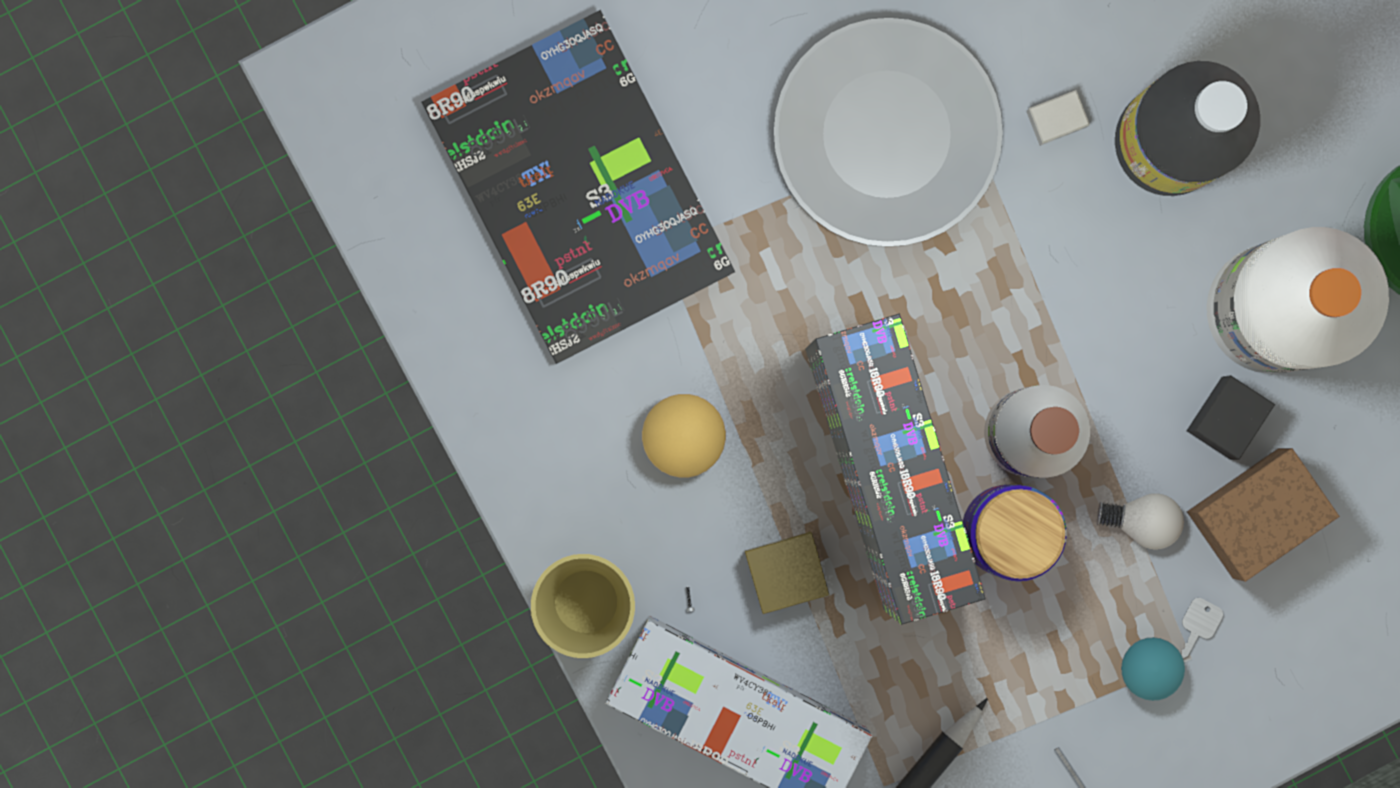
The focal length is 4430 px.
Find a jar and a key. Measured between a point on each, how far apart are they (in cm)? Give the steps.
Jar: pixel (1015, 532), depth ≈ 287.8 cm
Key: pixel (1200, 622), depth ≈ 300.7 cm
Gap in the image plane ≈ 15.0 cm
Depth gap = 300.7 − 287.8 = 12.9 cm
Straight-line distance = √(gap in the image plane² + depth gap²) = √(15.0² + 12.9²) = 19.8 cm
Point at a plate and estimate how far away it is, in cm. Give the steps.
Position in the image: (888, 132)
Opposite edges: (808, 51), (968, 212)
Size in the image = √((968 − 808)² + (212 − 51)²) = 227 px
Physical size ≈ 15.3 cm
Depth = focal length × physical size / size in the image = 4430 × 15.3 / 227 = 298.6 cm
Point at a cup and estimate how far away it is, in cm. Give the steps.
Position in the image: (582, 605)
Opposite edges: (531, 606), (634, 606)
Size in the image = 634 − 531 = 103 px
Physical size ≈ 6.9 cm
Depth = focal length × physical size / size in the image = 4430 × 6.9 / 103 = 296.8 cm
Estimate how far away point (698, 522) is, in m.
3.012
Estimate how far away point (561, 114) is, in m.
3.002
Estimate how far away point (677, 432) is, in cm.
295.7
